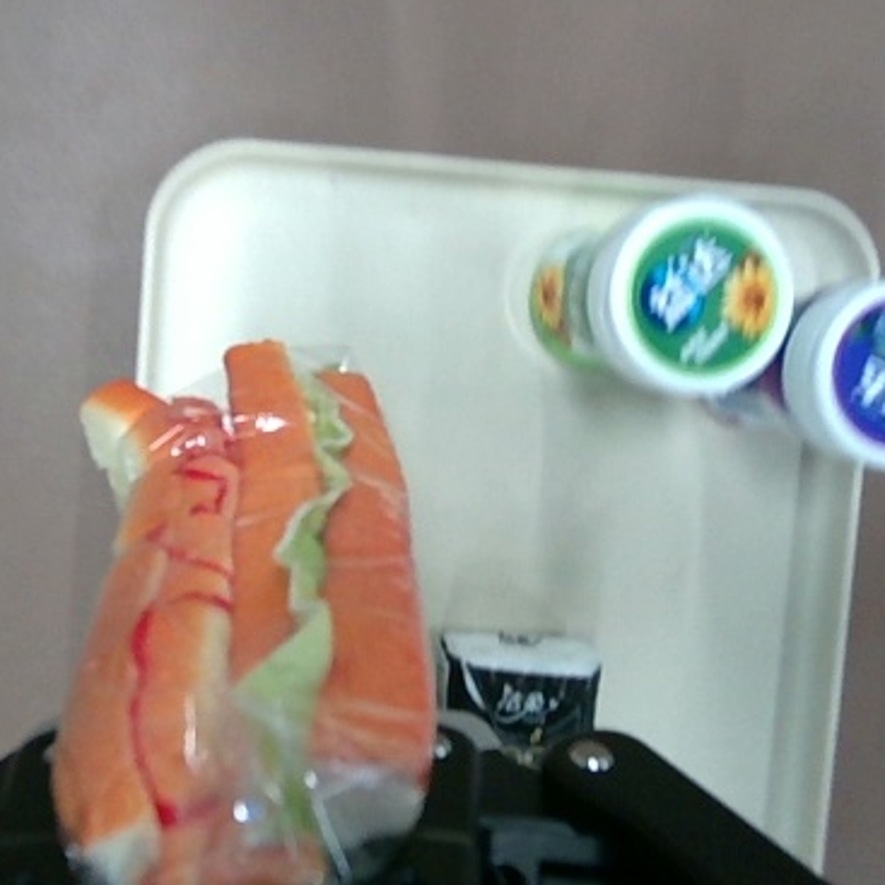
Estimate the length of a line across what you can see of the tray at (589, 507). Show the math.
Physical size: about 28.6 cm
Edge pixels: (188, 160), (850, 580)
Apparent size = sqrt((850 - 188)^2 + (580 - 160)^2) = 784 px
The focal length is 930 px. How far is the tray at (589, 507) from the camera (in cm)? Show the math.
Depth = focal length * physical size / apparent size = 930 * 28.6 / 784 = 33.9 cm
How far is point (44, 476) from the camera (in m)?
0.324
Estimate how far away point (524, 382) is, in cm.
33.6
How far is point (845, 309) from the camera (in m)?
0.259
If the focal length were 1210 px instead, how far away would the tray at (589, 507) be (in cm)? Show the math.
Depth = focal length * physical size / apparent size = 1210 * 28.6 / 784 = 44.1 cm
